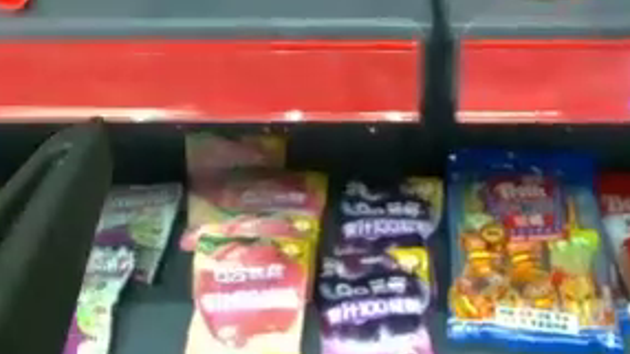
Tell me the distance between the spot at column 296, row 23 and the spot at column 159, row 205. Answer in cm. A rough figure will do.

49

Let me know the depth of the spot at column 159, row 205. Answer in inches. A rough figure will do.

31

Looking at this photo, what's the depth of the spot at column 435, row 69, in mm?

351

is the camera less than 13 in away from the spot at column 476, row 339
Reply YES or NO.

NO.

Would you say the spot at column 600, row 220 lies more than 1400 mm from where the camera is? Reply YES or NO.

NO.

